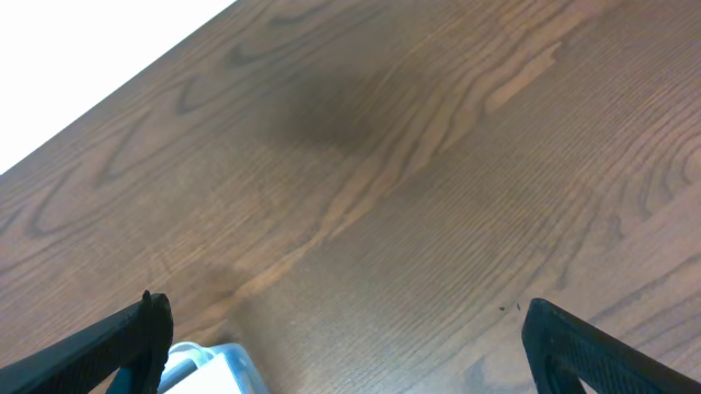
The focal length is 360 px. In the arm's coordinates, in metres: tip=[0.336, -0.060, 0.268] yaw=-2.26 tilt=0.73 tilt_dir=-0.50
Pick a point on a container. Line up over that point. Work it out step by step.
Container: pixel (203, 367)
Spot straight below the gripper: (394, 307)
Error right in the picture ≈ -0.183 m
Error up in the picture ≈ -0.056 m
Picture right, in the arm's axes = (cos(yaw), sin(yaw)) = (cos(-2.26), sin(-2.26)) = (-0.636, -0.772)
Picture up, in the arm's axes = (-sin(yaw), cos(yaw)) = (0.772, -0.636)
Move = error right * picture right + error up * picture up = -0.183 * (-0.636, -0.772) + (-0.056) * (0.772, -0.636) = (0.073, 0.177) m
Goal = tip + move = (0.336, -0.060) + (0.073, 0.177) = (0.409, 0.117) m
Length of the move = sqrt(0.073^2 + 0.177^2) = 0.191 m
Already lined up (within 0.02 m)? 0.191 >= 0.02, so no
